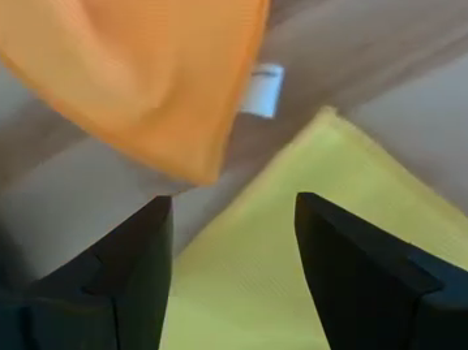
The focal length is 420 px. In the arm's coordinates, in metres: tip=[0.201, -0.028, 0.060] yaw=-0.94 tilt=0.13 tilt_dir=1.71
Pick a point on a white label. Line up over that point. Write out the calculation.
White label: at (260, 102)
Spot straight below the gripper: (237, 134)
Gap right in the image ~ 0.008 m
Gap up in the image ~ 0.016 m
Image right, in the arm's axes = (cos(yaw), sin(yaw)) = (cos(-0.94), sin(-0.94)) = (0.590, -0.808)
Image up, in the arm's axes = (-sin(yaw), cos(yaw)) = (0.808, 0.590)
Move = gap right * image right + gap up * image up = 0.008 * (0.590, -0.808) + 0.016 * (0.808, 0.590) = (0.018, 0.003) m
Goal = tip + move = (0.201, -0.028) + (0.018, 0.003) = (0.219, -0.025) m
Length of the move = sqrt(0.018**2 + 0.003**2) = 0.018 m
Lined up before moving (within 0.02 m)? 0.018 < 0.02, so yes
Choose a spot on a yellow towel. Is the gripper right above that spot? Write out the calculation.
Yellow towel: at (243, 322)
Spot straight below the gripper: (237, 134)
Gap right in the image ~ 0.006 m
Gap up in the image ~ -0.082 m
Image right, in the arm's axes = (cos(yaw), sin(yaw)) = (cos(-0.94), sin(-0.94)) = (0.590, -0.808)
Image up, in the arm's axes = (-sin(yaw), cos(yaw)) = (0.808, 0.590)
Move = gap right * image right + gap up * image up = 0.006 * (0.590, -0.808) + (-0.082) * (0.808, 0.590) = (-0.063, -0.053) m
Goal = tip + move = (0.201, -0.028) + (-0.063, -0.053) = (0.138, -0.081) m
Length of the move = sqrt((-0.063)**2 + (-0.053)**2) = 0.082 m
Lined up (within 0.02 m)? 0.082 >= 0.02, so no
